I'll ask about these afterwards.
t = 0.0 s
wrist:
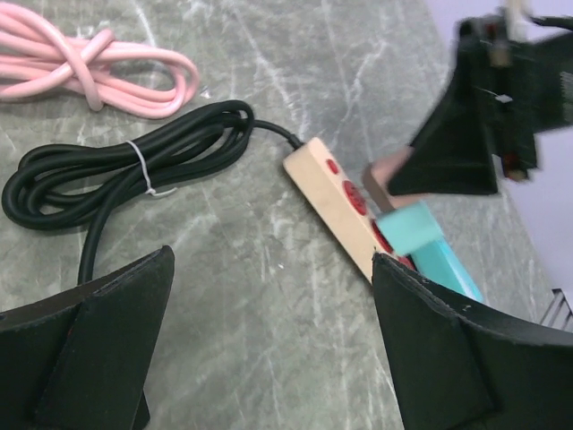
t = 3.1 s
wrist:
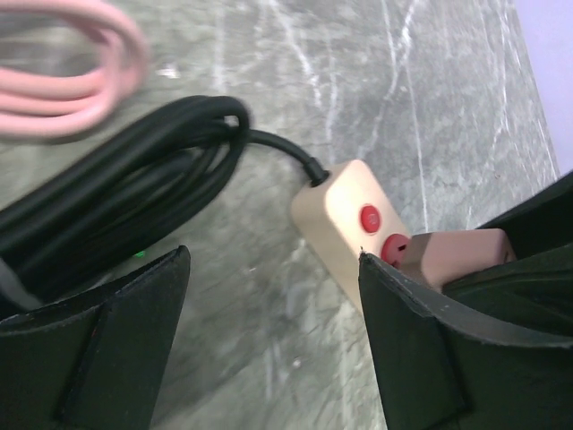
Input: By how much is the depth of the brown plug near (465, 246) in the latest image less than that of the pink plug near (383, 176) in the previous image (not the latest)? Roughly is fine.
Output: 12 centimeters
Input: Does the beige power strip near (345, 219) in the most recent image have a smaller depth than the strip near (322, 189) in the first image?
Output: yep
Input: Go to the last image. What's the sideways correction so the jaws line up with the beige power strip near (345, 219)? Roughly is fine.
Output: right 4 centimeters
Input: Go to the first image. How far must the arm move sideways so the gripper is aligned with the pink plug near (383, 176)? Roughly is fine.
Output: right 8 centimeters
